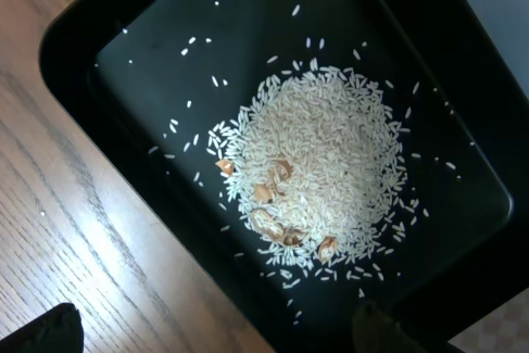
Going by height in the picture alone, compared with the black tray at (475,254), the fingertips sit lower.
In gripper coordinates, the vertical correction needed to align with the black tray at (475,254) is 0.065 metres down.
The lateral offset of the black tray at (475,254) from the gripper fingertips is 0.173 metres right.
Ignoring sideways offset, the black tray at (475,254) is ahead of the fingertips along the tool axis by 0.122 metres.
